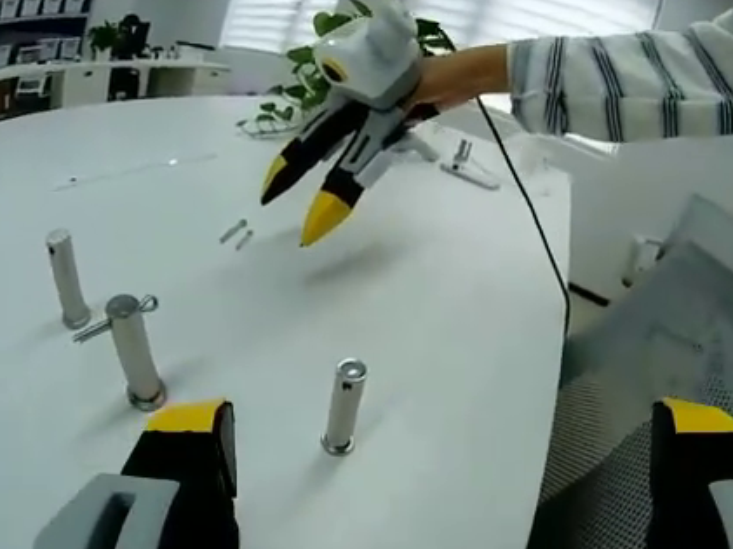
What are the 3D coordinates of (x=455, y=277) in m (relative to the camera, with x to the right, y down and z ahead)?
(0.097, 0.004, 0.396)

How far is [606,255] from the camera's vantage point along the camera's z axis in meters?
2.019

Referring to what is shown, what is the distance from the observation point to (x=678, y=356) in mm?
201

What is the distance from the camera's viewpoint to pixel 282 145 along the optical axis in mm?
707

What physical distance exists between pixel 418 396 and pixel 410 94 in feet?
0.760

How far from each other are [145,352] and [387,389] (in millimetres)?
152

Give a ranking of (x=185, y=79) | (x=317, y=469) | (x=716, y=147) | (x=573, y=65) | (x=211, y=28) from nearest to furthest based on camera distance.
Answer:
(x=317, y=469) < (x=573, y=65) < (x=716, y=147) < (x=185, y=79) < (x=211, y=28)

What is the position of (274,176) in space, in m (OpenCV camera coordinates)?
(-0.087, -0.087, 0.326)

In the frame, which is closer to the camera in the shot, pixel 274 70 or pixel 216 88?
pixel 216 88

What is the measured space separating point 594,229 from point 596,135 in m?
2.165

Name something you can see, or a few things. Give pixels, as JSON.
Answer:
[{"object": "mesh chair", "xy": [692, 396]}]

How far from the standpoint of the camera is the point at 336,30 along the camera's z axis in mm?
245

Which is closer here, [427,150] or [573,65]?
[573,65]

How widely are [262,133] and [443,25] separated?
2.091m

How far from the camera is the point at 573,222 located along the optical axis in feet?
6.813

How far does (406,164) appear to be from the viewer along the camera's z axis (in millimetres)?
800

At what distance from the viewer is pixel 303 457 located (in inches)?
7.17

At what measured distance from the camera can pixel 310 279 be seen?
0.331 metres
